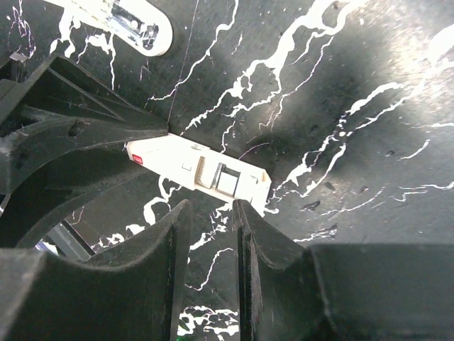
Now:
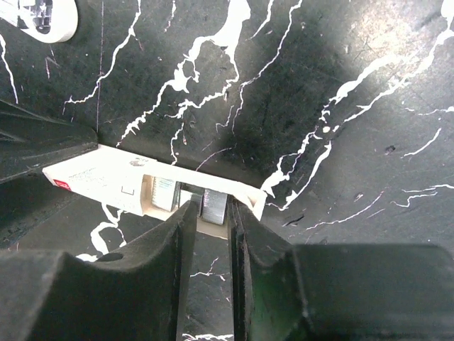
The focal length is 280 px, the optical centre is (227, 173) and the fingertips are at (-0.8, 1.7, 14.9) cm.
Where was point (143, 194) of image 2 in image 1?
[196, 172]
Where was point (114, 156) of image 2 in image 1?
[178, 141]
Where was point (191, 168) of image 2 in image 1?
[235, 156]
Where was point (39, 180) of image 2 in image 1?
[119, 155]
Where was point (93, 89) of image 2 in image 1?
[172, 90]
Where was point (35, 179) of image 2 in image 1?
[116, 154]
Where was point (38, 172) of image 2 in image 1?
[120, 149]
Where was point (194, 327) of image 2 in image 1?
[215, 301]
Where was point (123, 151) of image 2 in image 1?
[185, 139]
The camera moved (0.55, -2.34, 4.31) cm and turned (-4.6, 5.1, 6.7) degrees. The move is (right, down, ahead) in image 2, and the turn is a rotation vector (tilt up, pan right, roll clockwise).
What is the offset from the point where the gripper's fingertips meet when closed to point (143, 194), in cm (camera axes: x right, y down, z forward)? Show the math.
Same point in image 1: (196, 172)
Lens distortion: small
With the camera's turn undone = (196, 172) rotated by (4.6, -5.1, -6.7) degrees = (169, 154)
Shift in y = 154 - 194 = -40 px
Pixels from centre = 154 - 173 = -19 px
Depth = (focal length × move down - pixels from centre × move ahead) / shift = (280 × (-2.34) - (-19) × 4.31) / (-40) = (-655.2 - (-81.89)) / (-40) = -573.31 / (-40) = 14.3 cm
Right of the camera = (x - centre x) × depth / focal length = (143 - 227) × 14.3 / 280 = -4.3 cm
Down from the camera = (y - centre y) × depth / focal length = (194 - 173) × 14.3 / 280 = 1.1 cm
Offset = (right, down, depth) - fingertips = (-4.3, 1.1, 14.3) - (-0.8, 1.7, 14.9) = (-3.5, -0.6, -0.6) cm
Between the fingers? maybe
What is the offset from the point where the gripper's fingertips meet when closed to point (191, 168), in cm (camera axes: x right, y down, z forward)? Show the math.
Same point in image 1: (235, 156)
Lens distortion: small
With the camera's turn undone = (235, 156) rotated by (4.6, -5.1, -6.7) degrees = (207, 134)
Shift in y = 134 - 168 = -34 px
Pixels from centre = 134 - 173 = -39 px
Depth = (focal length × move down - pixels from centre × move ahead) / shift = (280 × (-2.34) - (-39) × 4.31) / (-34) = (-655.2 - (-168.09)) / (-34) = -487.11 / (-34) = 14.3 cm
Right of the camera = (x - centre x) × depth / focal length = (191 - 227) × 14.3 / 280 = -1.8 cm
Down from the camera = (y - centre y) × depth / focal length = (168 - 173) × 14.3 / 280 = -0.3 cm
Offset = (right, down, depth) - fingertips = (-1.8, -0.3, 14.3) - (-0.8, 1.7, 14.9) = (-1.0, -2.0, -0.6) cm
Between the fingers? maybe
